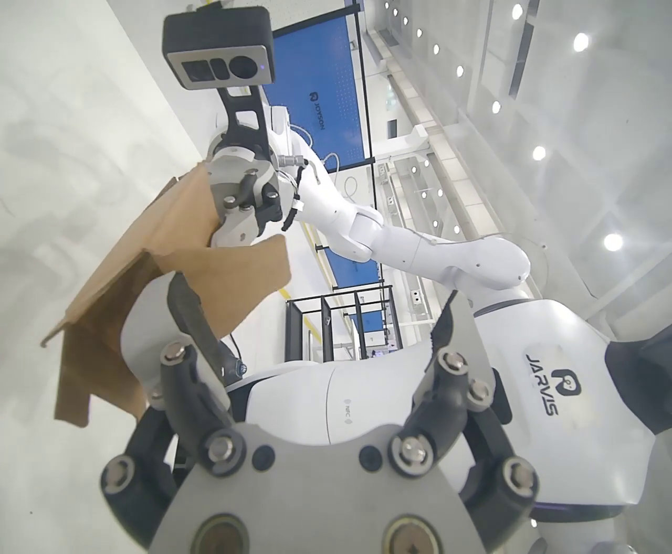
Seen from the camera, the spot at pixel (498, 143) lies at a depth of 163.1 inches.
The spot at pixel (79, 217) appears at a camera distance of 10.4 inches.
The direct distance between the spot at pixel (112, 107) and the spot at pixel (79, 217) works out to 6.9 inches.
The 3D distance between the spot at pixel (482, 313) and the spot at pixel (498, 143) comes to 207.0 inches.
